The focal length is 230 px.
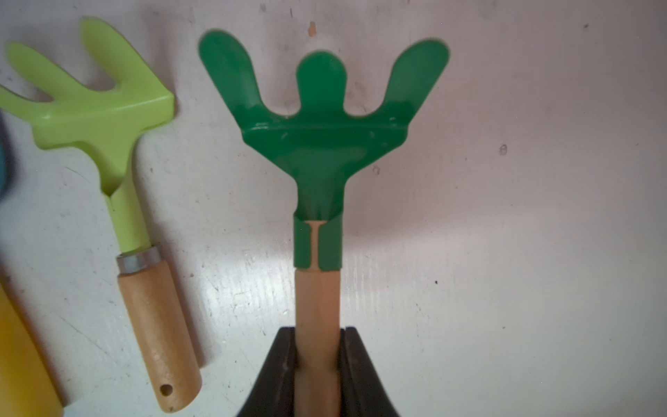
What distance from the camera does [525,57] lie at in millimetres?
135

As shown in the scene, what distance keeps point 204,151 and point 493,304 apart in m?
0.209

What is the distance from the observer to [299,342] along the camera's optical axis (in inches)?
3.02

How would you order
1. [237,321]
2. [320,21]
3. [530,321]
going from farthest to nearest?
[530,321] > [237,321] > [320,21]

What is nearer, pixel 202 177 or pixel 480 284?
pixel 202 177

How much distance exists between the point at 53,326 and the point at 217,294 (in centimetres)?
9.8

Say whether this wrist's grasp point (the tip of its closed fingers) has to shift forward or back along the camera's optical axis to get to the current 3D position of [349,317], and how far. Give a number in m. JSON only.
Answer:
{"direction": "forward", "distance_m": 0.061}

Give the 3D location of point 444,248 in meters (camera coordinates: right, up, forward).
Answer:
(0.079, -0.025, 0.153)

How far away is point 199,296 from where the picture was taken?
142mm

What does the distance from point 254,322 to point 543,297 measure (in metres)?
0.201

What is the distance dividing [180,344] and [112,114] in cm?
11.7

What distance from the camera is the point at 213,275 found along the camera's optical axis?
0.459 feet

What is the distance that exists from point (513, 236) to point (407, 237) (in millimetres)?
73

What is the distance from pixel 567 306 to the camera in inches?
6.65

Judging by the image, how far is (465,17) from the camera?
0.129 m

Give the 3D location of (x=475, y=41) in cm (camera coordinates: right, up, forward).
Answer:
(8.6, 8.7, 13.1)

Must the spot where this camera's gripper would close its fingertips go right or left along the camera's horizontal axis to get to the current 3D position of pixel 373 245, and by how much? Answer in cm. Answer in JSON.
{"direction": "right", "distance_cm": 3.1}

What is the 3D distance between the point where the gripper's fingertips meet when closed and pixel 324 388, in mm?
22

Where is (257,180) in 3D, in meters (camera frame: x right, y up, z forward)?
(-0.037, 0.014, 0.132)

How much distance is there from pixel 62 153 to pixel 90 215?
3.3 cm

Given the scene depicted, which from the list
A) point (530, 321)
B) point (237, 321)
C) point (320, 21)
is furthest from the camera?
point (530, 321)

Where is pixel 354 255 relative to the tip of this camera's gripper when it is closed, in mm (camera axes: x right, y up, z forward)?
(19, 22, 53)

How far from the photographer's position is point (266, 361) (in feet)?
0.242

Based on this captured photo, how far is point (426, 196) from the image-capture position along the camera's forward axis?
14.5cm

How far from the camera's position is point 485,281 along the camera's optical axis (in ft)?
0.524

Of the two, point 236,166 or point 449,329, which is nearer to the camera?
point 236,166

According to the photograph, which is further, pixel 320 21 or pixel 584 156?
pixel 584 156
